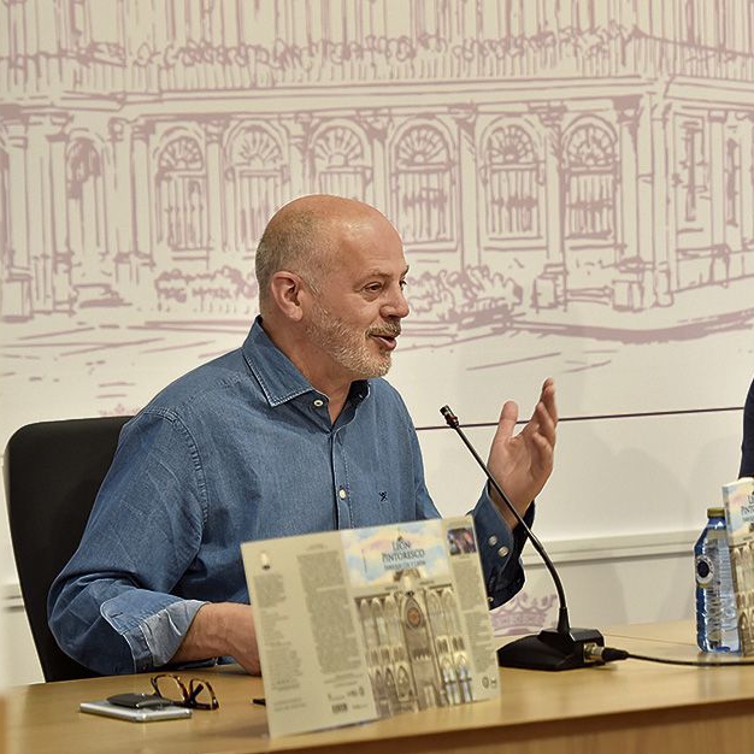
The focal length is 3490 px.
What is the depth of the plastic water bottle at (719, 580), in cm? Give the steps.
Edges: (709, 509), (719, 654)
Physical span parallel to the image plane ≈ 20.9 cm
Span in the image = √((719 - 709)² + (654 - 509)²) = 145 px
Distance = focal length · physical span / span in the image = 3490 · 20.9 / 145 = 503.0 cm
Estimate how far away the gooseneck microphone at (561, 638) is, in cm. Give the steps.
Edges: (440, 408), (605, 662)
Physical span parallel to the image plane ≈ 42.7 cm
Span in the image = √((605 - 440)² + (662 - 408)²) = 303 px
Distance = focal length · physical span / span in the image = 3490 · 42.7 / 303 = 491.8 cm
